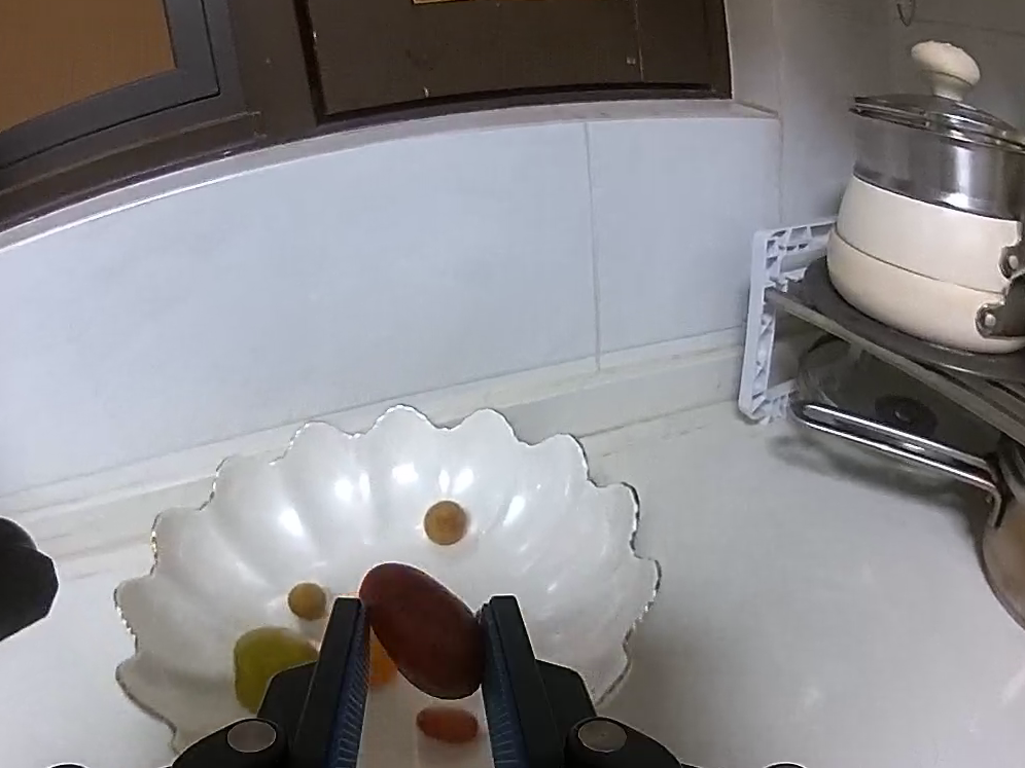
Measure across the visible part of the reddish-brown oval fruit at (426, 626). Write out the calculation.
Actual size: about 1.8 cm
Opposite edges: (392, 661), (456, 597)
Size in pixels = sqrt((456 - 392)^2 + (661 - 597)^2) = 91 px
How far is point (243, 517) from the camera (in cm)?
40.2
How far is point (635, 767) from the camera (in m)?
0.070
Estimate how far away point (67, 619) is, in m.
0.399
